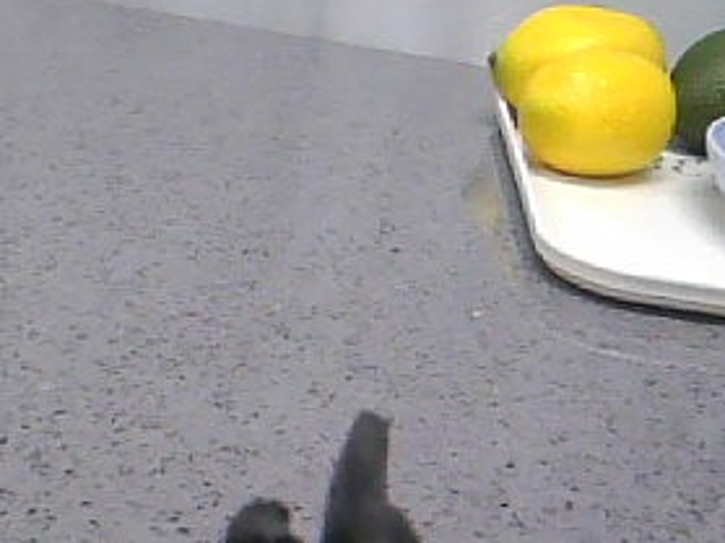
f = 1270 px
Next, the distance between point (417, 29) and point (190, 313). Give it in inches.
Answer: 17.4
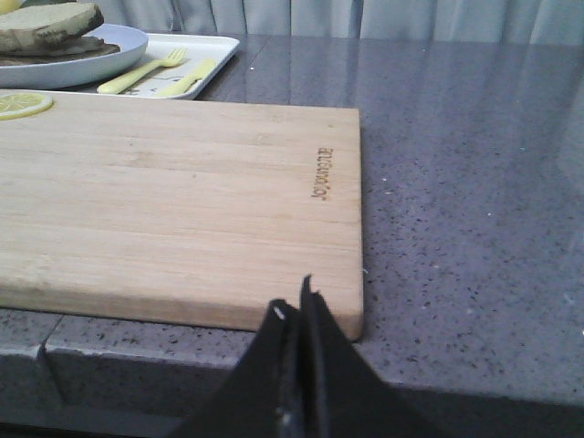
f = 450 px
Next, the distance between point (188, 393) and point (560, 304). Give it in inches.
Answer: 6.7
